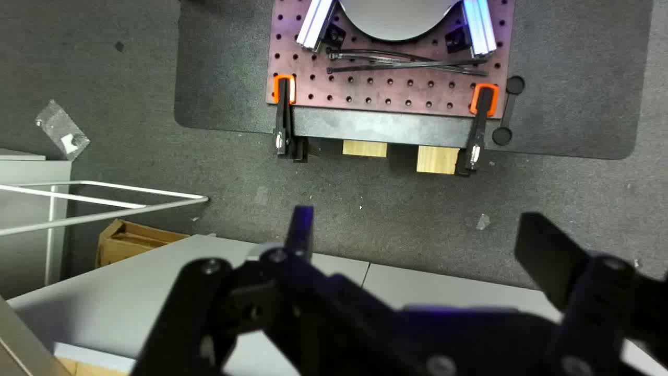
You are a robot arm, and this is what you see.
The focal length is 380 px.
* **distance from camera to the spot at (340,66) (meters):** 0.483
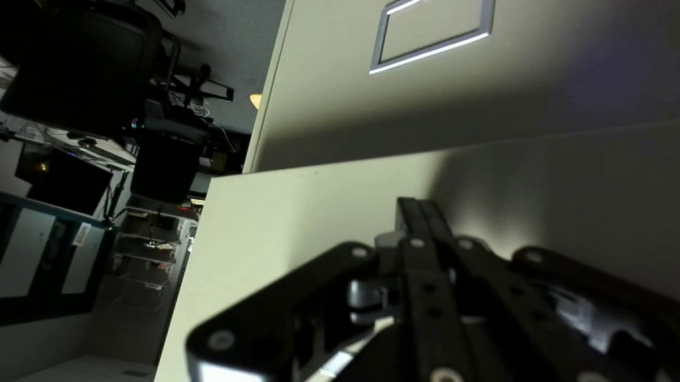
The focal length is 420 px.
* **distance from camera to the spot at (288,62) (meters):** 0.365
